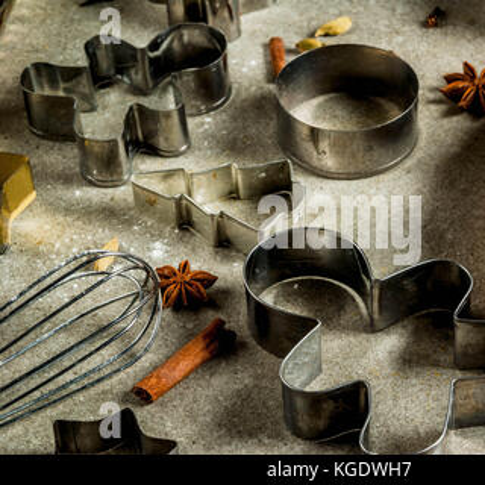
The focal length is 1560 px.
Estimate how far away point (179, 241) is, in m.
0.58
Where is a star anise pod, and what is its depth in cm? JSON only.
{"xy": [478, 88], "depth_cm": 63.3}
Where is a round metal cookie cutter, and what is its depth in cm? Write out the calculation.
Pixel: (347, 111)
Opposite edges: (278, 115), (416, 106)
Size in the image = sqrt((416 - 278)^2 + (115 - 106)^2) = 138 px
Actual size ≈ 5.6 cm
Distance = focal length * actual size / size in the image = 1560 * 5.6 / 138 = 63.3 cm
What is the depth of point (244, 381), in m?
0.54
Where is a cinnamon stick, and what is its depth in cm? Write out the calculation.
Pixel: (185, 361)
Opposite edges: (137, 396), (232, 331)
Size in the image = sqrt((232 - 137)^2 + (396 - 331)^2) = 115 px
Actual size ≈ 4.0 cm
Distance = focal length * actual size / size in the image = 1560 * 4.0 / 115 = 54.3 cm
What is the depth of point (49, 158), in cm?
61.4
